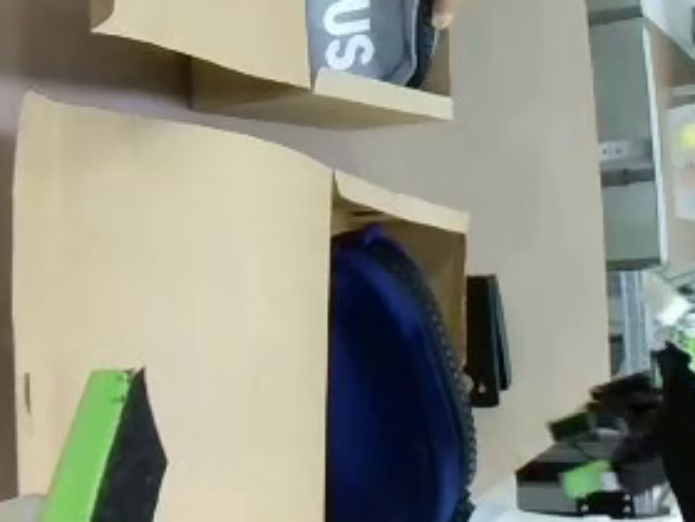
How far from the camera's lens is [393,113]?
57.1cm

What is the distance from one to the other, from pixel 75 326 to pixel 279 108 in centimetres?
23.9

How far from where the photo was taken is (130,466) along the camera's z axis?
122 mm

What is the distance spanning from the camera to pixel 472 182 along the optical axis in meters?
0.843

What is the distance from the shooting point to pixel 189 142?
39.5 cm

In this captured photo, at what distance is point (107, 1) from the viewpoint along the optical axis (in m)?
0.308

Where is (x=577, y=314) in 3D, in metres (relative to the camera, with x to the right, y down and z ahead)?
(0.283, 0.070, 1.091)

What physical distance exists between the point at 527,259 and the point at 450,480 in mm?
439

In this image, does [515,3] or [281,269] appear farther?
[515,3]

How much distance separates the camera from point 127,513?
0.391 ft

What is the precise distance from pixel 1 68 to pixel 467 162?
1.701 feet

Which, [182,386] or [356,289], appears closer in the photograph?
[182,386]

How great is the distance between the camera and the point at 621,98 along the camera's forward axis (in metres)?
2.331

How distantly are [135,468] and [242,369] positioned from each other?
0.962ft

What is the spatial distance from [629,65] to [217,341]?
2194 mm

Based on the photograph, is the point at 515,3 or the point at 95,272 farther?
the point at 515,3

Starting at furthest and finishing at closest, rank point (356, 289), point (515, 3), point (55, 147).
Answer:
point (515, 3) > point (356, 289) > point (55, 147)

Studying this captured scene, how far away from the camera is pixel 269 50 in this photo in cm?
43.2

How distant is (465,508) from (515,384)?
1.129 feet

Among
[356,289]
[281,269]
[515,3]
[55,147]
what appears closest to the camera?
[55,147]

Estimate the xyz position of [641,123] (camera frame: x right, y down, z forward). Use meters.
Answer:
(0.755, -0.342, 2.206)

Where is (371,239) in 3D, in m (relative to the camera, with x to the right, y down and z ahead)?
(0.015, -0.013, 0.557)

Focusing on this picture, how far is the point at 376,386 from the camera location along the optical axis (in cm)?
57.2
